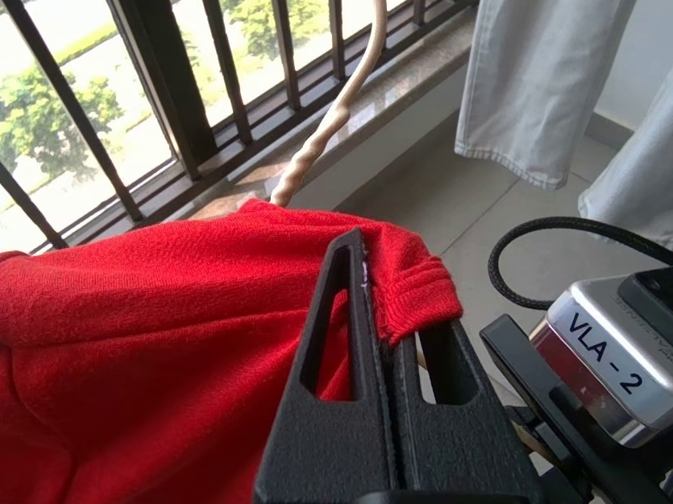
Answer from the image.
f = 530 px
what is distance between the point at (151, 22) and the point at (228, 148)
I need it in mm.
~315 millimetres
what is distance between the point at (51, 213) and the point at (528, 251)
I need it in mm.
~1029 millimetres
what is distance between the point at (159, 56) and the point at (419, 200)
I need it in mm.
~762 millimetres
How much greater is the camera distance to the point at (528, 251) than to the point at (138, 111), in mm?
~384 millimetres
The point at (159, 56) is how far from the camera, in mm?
~829 millimetres
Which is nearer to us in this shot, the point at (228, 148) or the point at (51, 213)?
the point at (51, 213)
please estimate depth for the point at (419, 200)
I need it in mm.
~1379 millimetres
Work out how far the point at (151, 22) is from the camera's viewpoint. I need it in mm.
~780 millimetres
